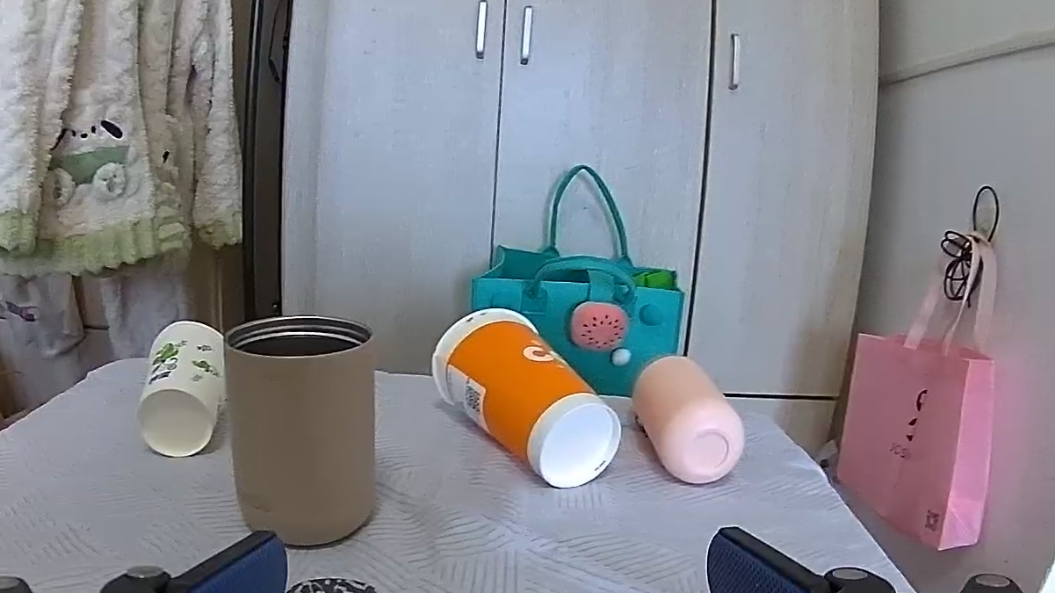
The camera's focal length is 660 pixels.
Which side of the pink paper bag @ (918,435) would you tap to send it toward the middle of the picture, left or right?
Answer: right
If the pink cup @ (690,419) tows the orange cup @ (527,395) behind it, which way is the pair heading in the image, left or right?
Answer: right
